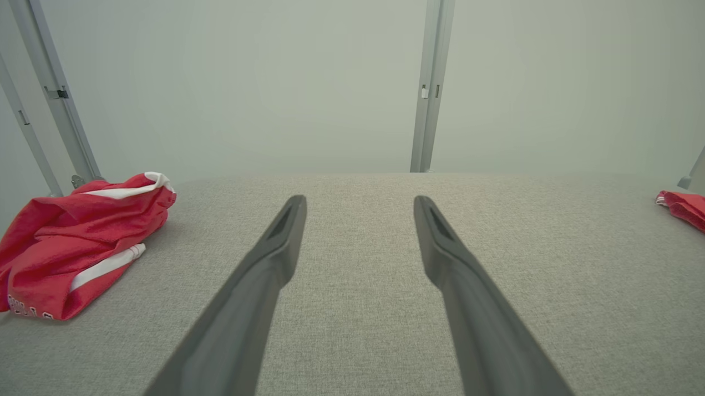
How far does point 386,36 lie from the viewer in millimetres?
677

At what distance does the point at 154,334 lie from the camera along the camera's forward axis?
0.23m

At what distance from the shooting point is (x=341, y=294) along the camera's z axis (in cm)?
26.4

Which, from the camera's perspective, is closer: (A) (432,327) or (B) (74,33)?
(A) (432,327)

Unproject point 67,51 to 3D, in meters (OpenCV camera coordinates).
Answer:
(-0.756, -0.389, 0.658)

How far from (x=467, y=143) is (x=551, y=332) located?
0.69 metres

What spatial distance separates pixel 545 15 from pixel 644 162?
25.01 inches

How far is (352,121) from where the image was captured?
779 mm

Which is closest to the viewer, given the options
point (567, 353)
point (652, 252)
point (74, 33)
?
point (567, 353)

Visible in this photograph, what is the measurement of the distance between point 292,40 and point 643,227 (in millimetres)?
782

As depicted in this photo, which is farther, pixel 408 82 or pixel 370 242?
pixel 408 82

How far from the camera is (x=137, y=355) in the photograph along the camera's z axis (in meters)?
0.21

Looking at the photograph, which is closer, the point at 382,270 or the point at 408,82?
the point at 382,270

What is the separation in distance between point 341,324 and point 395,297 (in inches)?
2.24

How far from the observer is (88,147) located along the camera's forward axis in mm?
783

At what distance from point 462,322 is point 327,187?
40.2 centimetres

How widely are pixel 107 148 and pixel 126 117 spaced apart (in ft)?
0.43

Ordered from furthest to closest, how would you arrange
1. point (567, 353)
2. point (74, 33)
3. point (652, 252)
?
point (74, 33), point (652, 252), point (567, 353)

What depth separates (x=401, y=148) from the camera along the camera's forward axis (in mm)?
822

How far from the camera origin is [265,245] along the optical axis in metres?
0.08

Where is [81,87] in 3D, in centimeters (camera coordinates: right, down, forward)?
(-75.0, -30.7, 70.3)

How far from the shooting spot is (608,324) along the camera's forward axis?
0.24m

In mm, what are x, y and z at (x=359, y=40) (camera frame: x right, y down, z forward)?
(20, -406, 680)
